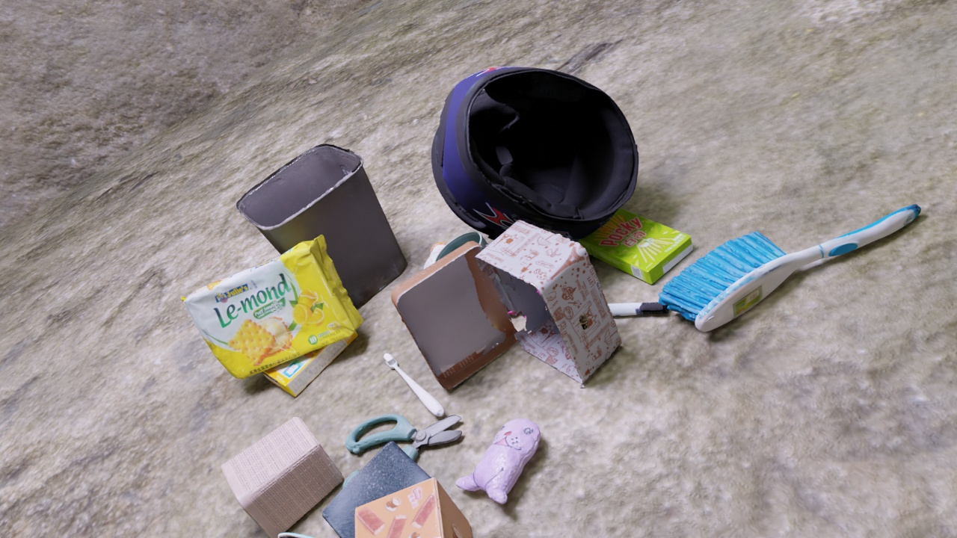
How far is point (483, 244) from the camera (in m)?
0.96
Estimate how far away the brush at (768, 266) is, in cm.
83.3
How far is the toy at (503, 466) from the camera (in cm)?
77.8
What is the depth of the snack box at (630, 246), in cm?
98.2
